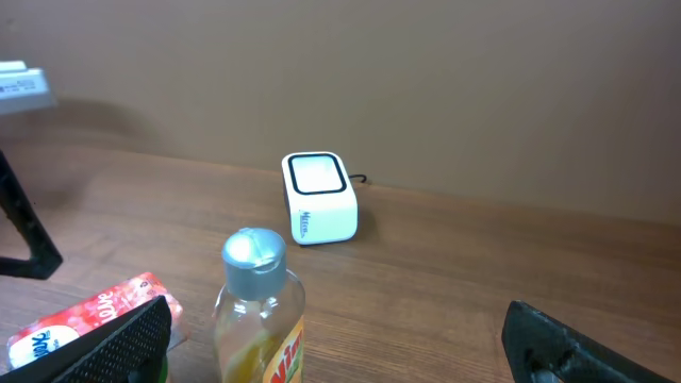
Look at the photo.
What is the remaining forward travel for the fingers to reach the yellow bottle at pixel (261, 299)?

~6.1 cm.

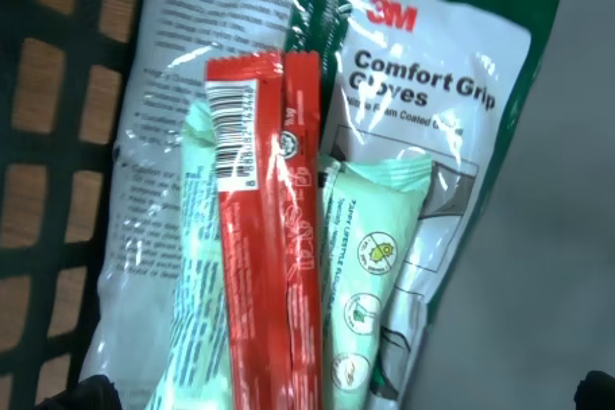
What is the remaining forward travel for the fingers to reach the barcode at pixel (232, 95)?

~6.0 cm.

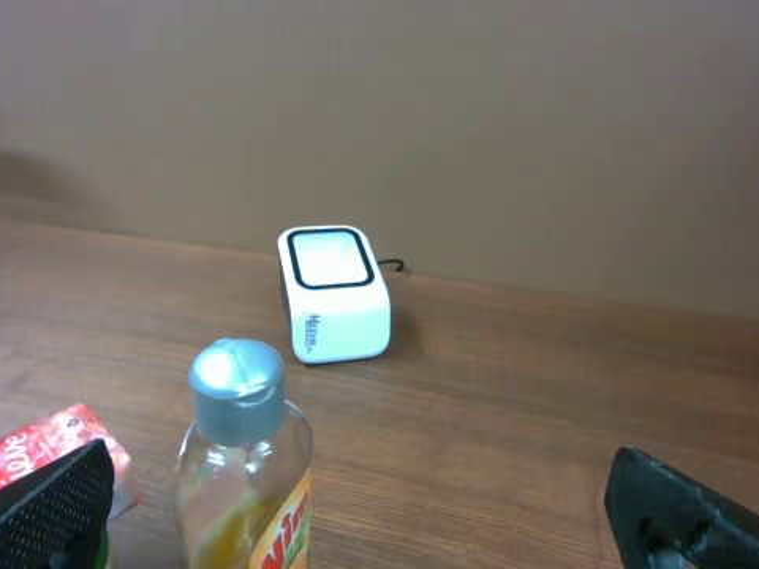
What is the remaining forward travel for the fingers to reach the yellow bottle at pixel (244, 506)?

~5.7 cm.

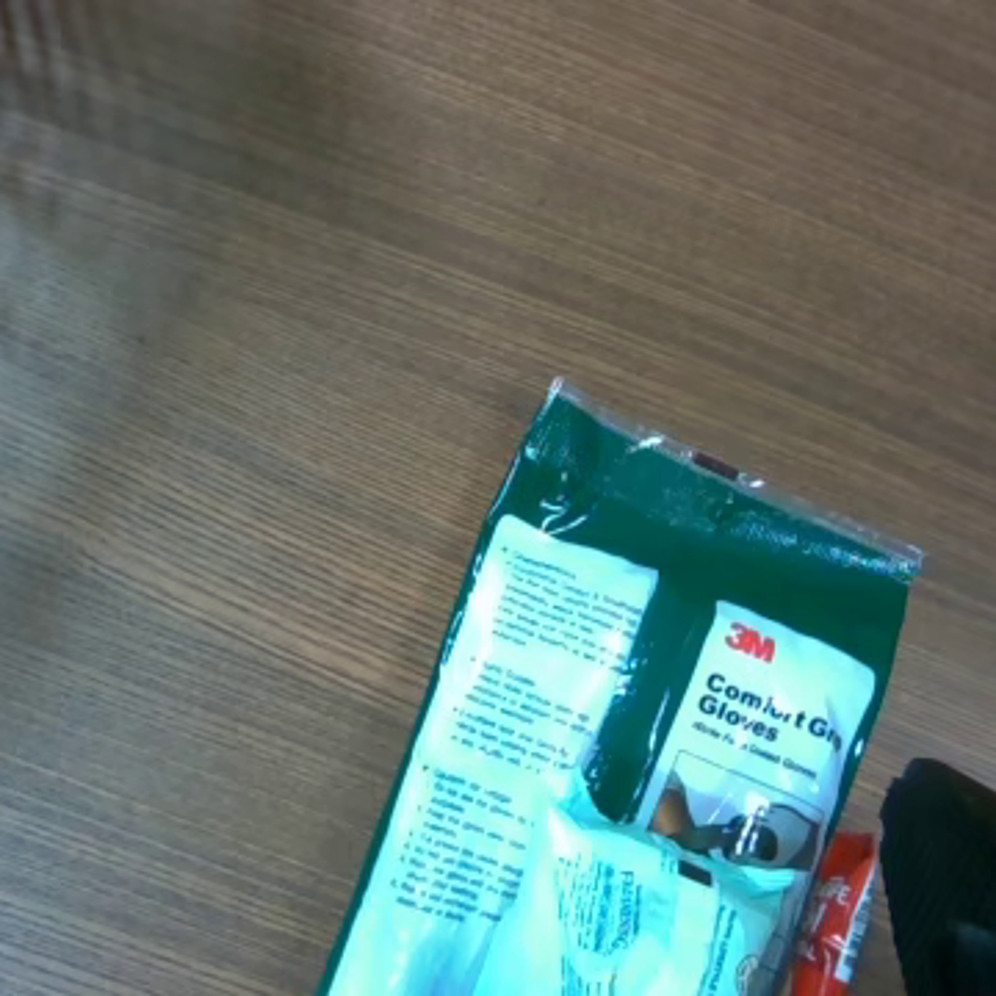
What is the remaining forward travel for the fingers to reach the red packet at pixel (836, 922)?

~10.2 cm.

